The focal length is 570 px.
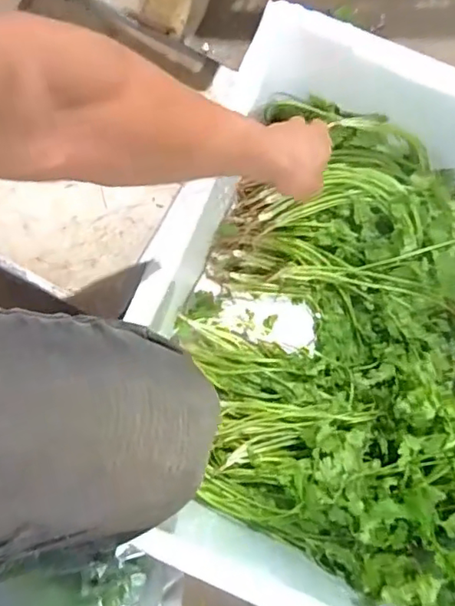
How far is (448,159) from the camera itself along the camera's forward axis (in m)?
0.659

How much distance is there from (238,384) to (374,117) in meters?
0.335

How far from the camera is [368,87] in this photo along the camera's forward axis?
59.1 cm

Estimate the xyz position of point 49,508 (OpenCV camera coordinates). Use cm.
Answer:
(-10.6, 12.2, 33.9)

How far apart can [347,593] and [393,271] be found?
1.093ft

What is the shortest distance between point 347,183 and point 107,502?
1.503 feet

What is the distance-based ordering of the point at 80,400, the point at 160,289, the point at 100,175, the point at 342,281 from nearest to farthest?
the point at 80,400 < the point at 100,175 < the point at 160,289 < the point at 342,281

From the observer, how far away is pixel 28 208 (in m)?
0.647

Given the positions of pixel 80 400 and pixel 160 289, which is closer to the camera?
pixel 80 400

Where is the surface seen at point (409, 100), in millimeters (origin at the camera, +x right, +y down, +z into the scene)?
(187, -208, 584)

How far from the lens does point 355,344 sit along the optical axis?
668 mm

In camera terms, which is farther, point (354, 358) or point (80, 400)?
point (354, 358)

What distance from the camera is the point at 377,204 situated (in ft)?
2.125

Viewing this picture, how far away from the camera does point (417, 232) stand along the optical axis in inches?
24.99

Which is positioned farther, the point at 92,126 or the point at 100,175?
the point at 100,175

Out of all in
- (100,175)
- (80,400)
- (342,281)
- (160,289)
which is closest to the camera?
(80,400)

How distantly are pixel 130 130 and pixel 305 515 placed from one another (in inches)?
15.58

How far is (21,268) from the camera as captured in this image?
0.639m

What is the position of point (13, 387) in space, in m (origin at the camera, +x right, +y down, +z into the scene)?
(-0.123, 0.049, 0.329)

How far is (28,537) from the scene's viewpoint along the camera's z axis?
36.4 cm

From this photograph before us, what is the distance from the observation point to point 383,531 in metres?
0.522

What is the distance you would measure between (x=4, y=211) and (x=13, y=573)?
1.238ft

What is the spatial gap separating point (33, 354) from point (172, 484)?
0.116 m
